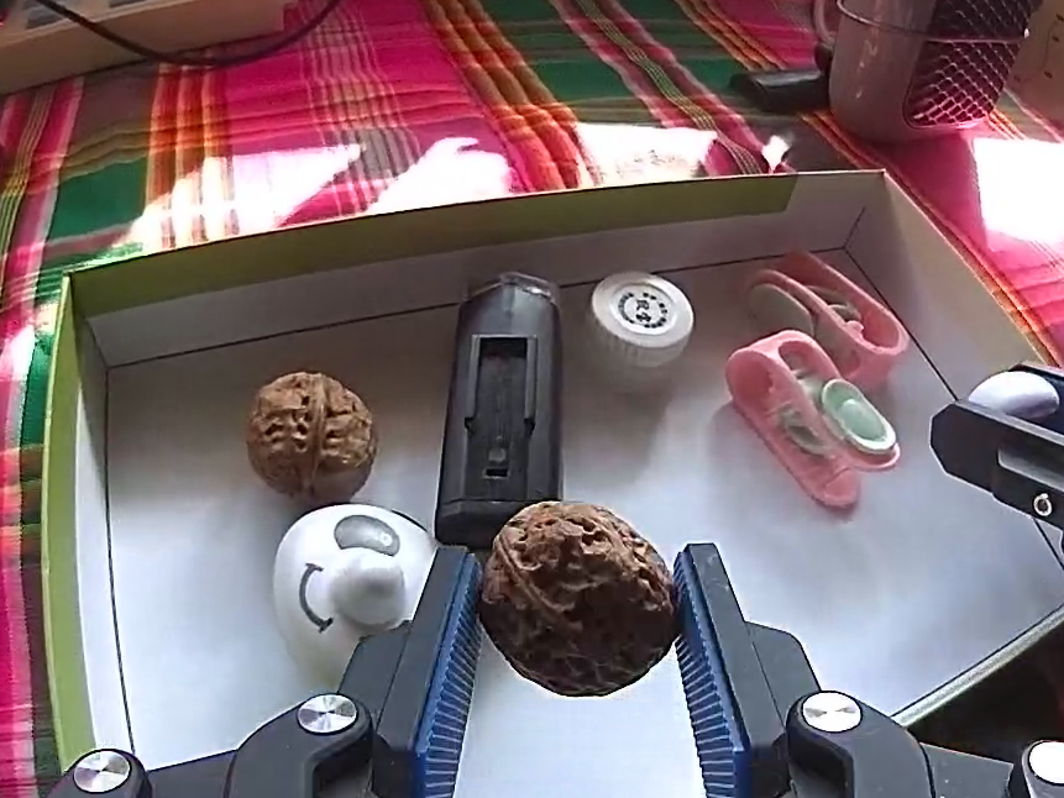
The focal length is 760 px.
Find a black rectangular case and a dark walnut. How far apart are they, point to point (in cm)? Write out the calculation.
Black rectangular case: pixel (503, 415), depth ≈ 16.3 cm
Dark walnut: pixel (577, 614), depth ≈ 10.5 cm
Offset across the image ≈ 3.0 cm
Depth offset = 16.3 − 10.5 = 5.8 cm
Total distance = √(offset across the image² + depth offset²) = √(3.0² + 5.8²) = 6.5 cm
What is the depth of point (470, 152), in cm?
25.6
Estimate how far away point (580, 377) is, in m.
0.198
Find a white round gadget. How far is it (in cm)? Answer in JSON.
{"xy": [339, 593], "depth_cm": 12.8}
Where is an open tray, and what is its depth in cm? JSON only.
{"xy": [451, 264], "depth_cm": 19.4}
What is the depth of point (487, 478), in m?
0.153
